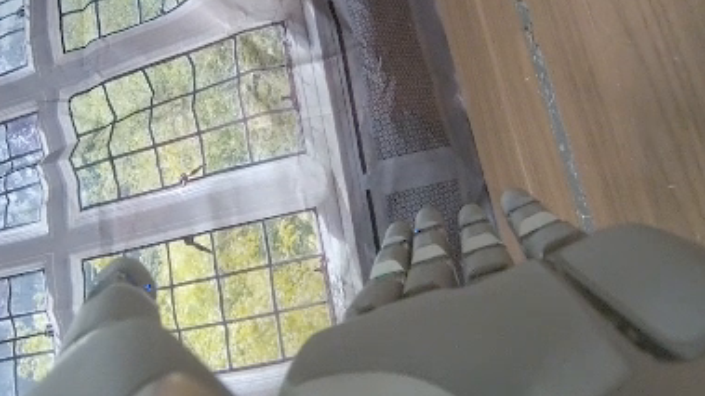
Estimate depth: point <259, 235>.
52.8 cm

what is distance of point <534, 21> to the camera
28.0 cm

Guess how far point <140, 101> is from the lens.
57.5 cm

Would you say point <631, 60> lies more than 50 cm from where the camera is?
nope

Which is the far one, point <376, 166> or point <54, 71>?
point <54, 71>

